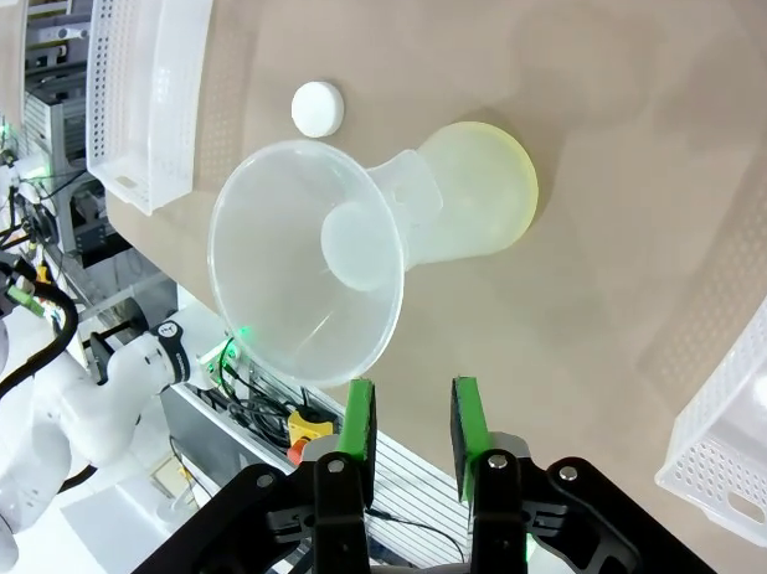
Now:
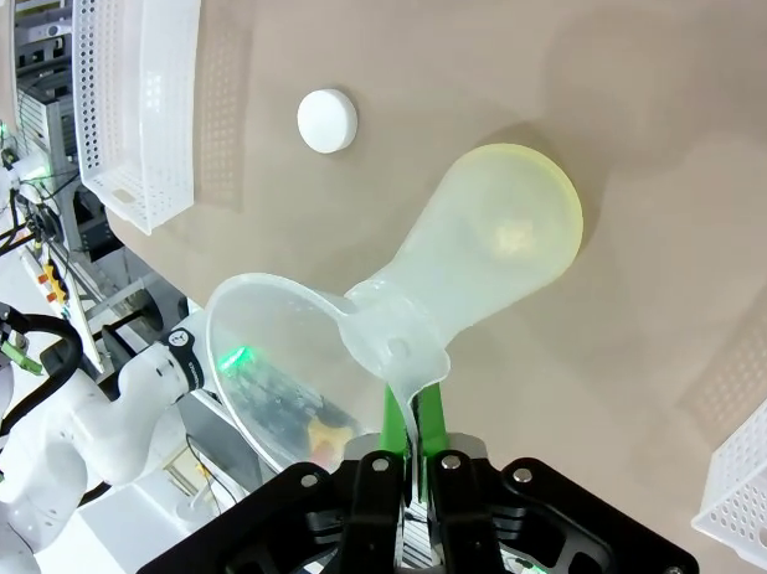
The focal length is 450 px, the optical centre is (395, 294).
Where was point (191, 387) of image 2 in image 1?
[177, 378]
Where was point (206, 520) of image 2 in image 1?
[184, 520]
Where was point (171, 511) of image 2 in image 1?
[152, 512]
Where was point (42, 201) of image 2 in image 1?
[40, 201]
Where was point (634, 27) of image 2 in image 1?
[581, 20]
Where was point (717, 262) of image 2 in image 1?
[664, 223]
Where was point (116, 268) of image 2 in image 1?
[106, 278]
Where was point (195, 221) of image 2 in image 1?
[192, 208]
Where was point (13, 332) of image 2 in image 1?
[20, 278]
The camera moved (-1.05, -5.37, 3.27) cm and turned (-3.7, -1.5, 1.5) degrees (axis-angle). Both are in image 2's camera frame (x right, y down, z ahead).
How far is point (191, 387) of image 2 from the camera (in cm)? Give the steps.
In image 1: (177, 378)
Lens distortion: too large to triangulate
Estimated depth ≈ 76.3 cm
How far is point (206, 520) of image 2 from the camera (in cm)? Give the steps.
In image 1: (184, 520)
Lens distortion: too large to triangulate
Estimated depth ≈ 113.4 cm
